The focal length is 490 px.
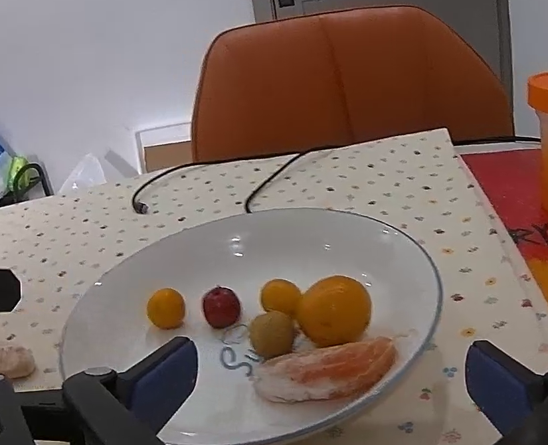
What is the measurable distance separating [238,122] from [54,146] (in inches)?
61.07

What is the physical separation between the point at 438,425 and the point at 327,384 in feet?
0.18

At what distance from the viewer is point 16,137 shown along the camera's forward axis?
191.4cm

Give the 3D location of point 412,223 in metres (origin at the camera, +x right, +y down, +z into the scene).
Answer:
(0.108, 0.001, 0.380)

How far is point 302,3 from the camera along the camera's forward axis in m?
1.59

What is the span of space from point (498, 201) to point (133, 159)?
1.71 meters

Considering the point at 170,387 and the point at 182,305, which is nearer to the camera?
the point at 170,387

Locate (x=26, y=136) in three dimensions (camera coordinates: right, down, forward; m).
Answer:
(-1.063, -0.362, 1.909)

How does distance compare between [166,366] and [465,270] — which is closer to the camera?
[166,366]

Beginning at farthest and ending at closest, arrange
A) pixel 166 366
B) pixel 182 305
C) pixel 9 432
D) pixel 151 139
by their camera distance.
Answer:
pixel 151 139 > pixel 182 305 > pixel 166 366 > pixel 9 432

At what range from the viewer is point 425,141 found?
536 mm

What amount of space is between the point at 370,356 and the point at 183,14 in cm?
169.5

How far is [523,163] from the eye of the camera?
1.501 feet

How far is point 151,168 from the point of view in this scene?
183.1 centimetres

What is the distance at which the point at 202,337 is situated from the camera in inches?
11.38

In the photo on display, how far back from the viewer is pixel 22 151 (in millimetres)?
1939

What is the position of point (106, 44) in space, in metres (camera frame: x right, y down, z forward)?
(-0.644, -0.667, 1.721)

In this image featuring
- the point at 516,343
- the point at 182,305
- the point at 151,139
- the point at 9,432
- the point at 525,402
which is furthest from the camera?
the point at 151,139

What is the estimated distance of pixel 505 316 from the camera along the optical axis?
0.25 meters

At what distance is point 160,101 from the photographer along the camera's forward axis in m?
1.81

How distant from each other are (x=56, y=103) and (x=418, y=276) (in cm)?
192.0

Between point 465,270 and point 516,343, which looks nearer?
point 516,343
